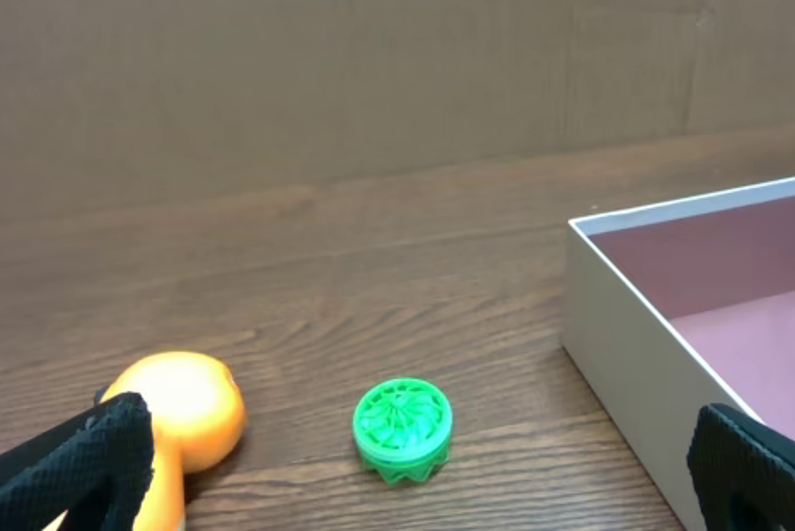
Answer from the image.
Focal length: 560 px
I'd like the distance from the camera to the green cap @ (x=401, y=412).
28.4 cm
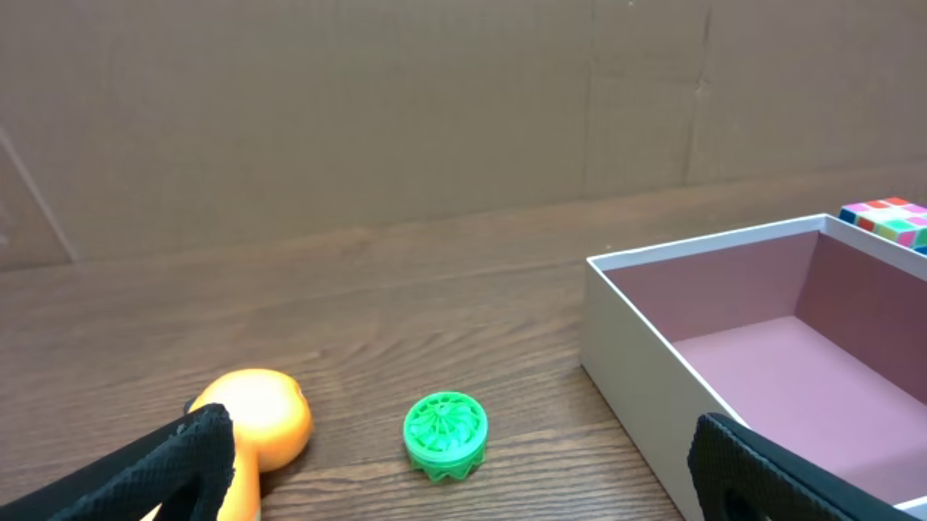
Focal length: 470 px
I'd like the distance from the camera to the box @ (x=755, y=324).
37.3 cm
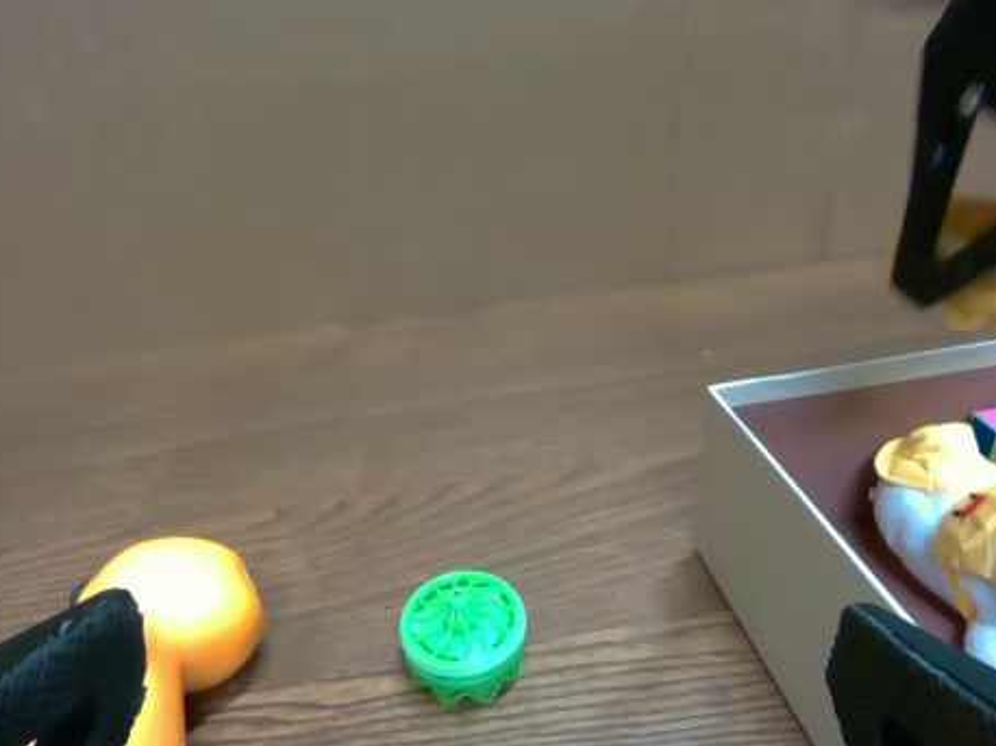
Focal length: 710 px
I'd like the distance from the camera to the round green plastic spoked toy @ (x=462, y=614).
28.7 cm
